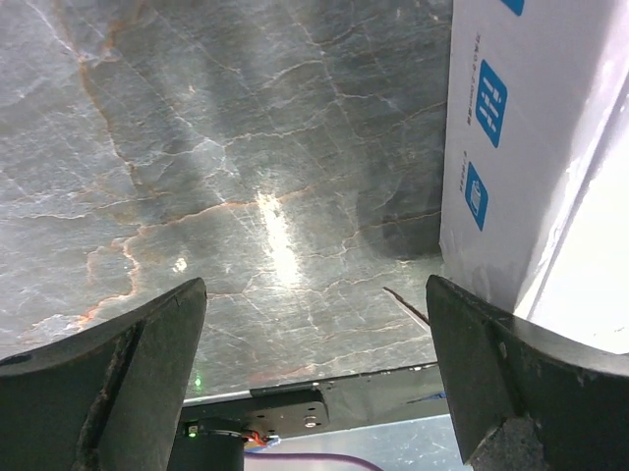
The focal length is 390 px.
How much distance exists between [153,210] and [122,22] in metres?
0.066

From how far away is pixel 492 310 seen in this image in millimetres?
105

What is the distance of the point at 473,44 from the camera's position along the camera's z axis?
0.315ft

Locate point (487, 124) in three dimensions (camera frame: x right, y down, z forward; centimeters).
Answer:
(4.3, -2.9, 9.7)

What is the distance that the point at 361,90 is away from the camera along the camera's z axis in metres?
0.117

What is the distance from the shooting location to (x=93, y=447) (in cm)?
7.5

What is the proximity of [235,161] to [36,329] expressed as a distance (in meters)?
0.151

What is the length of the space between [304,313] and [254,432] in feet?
0.583

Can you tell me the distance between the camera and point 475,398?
0.103 metres

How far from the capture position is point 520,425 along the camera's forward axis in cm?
8.0

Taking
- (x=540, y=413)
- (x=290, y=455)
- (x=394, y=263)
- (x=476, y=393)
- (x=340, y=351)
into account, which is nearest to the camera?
(x=540, y=413)

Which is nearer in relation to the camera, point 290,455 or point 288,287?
point 288,287

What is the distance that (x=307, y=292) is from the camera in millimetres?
196

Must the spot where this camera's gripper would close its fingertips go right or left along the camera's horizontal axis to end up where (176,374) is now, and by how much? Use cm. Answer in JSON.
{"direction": "left", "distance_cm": 4.2}

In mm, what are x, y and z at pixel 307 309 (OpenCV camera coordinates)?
(-7, 39, 207)

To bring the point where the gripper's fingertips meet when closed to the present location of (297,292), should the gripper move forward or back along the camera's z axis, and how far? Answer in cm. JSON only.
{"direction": "forward", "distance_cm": 4.5}

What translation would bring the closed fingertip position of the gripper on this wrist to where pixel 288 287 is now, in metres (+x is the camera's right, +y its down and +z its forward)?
(-0.014, 0.007, 0.042)

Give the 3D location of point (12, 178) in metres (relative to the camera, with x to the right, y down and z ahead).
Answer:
(-0.103, -0.020, 0.127)

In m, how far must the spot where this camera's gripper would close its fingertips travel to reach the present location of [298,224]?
0.026

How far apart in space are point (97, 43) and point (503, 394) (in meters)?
0.133

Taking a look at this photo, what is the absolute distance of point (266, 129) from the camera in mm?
123

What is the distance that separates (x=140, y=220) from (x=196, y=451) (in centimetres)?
20.8

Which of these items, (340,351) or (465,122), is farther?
(340,351)

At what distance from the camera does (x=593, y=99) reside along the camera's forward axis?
2.41 inches

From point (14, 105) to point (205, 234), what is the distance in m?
0.073

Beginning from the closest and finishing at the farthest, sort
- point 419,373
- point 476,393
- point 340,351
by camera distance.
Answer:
point 476,393, point 340,351, point 419,373

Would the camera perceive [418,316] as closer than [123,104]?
No
